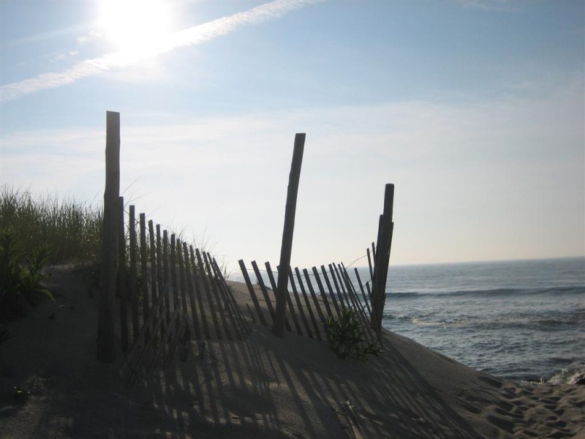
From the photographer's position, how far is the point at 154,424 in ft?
13.3

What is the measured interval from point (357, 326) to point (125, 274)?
3194 mm

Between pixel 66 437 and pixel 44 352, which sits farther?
pixel 44 352

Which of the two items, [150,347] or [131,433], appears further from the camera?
[150,347]

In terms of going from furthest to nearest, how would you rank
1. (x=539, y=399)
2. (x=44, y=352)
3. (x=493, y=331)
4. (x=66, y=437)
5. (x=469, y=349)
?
(x=493, y=331) > (x=469, y=349) > (x=539, y=399) > (x=44, y=352) > (x=66, y=437)

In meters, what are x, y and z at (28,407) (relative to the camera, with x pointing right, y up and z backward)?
(-1.93, -1.37, -3.97)

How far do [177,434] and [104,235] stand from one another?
1.99 meters

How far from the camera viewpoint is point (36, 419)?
384 cm

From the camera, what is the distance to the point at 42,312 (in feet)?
17.7

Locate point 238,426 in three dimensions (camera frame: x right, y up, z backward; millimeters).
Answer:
(-431, -1633, -4297)

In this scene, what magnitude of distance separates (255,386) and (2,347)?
225 centimetres

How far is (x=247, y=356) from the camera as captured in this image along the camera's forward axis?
19.4ft

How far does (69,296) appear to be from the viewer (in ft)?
19.5

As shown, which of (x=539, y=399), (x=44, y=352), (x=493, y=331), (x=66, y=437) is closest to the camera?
(x=66, y=437)

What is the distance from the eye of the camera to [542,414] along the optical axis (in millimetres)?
6668

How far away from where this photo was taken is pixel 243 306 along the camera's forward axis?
8086 mm

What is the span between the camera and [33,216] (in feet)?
27.8

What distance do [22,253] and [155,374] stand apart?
6.09 ft

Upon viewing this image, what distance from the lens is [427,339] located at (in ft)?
47.5

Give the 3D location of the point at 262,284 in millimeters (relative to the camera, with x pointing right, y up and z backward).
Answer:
(-412, -888, -7375)

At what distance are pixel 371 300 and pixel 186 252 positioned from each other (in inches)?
129

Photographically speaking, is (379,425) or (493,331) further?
(493,331)

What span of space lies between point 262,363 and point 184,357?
37.5 inches
